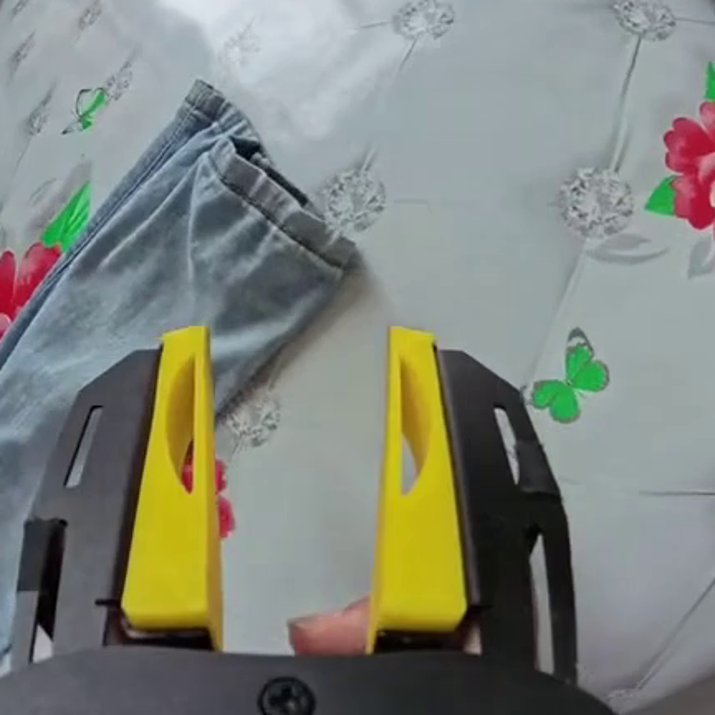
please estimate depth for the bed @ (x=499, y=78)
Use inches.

It's about 8.1 in away.

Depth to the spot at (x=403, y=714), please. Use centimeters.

Estimated at 4.5 cm.

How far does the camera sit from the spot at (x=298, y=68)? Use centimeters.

The camera is 24.2 cm from the spot at (x=298, y=68).

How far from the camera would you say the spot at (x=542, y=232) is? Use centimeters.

Approximately 19.7 cm.

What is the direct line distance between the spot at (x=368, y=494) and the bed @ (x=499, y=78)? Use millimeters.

roughly 214 mm

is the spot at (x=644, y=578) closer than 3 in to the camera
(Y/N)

N

